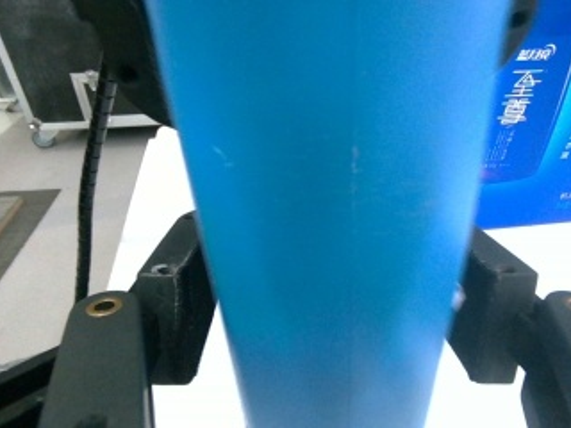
- nearer the camera, the spot at pixel (138, 159) or the spot at pixel (568, 168): spot at pixel (568, 168)
- nearer the camera, the spot at pixel (31, 90) or the spot at pixel (163, 323): spot at pixel (163, 323)
- nearer the camera, the spot at pixel (47, 154) or the spot at pixel (6, 32): spot at pixel (6, 32)
- distance between the spot at pixel (47, 154) and the spot at pixel (568, 168) (metres): 2.15
- depth reading for the spot at pixel (77, 172) (metres): 1.75
- the spot at pixel (6, 32) / the spot at pixel (163, 323) distance (metres): 2.08
